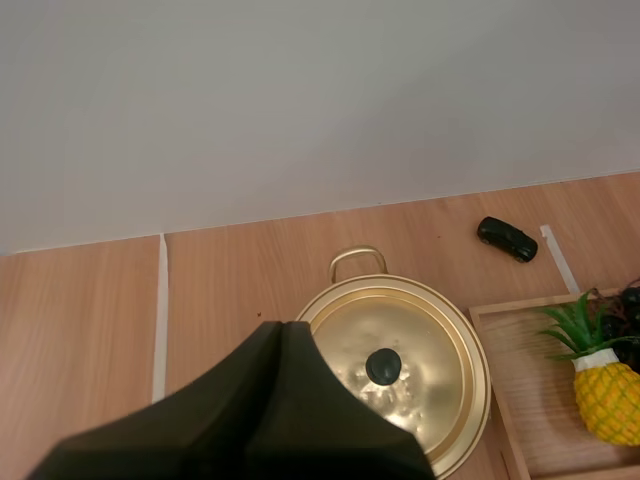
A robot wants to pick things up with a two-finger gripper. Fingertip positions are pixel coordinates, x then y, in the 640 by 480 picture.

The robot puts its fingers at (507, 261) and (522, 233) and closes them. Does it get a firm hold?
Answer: Yes

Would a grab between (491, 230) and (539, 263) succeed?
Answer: No

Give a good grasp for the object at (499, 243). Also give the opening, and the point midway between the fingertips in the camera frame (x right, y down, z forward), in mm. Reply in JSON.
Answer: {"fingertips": [[469, 228], [541, 257]], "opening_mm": 84, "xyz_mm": [205, 4, 448]}

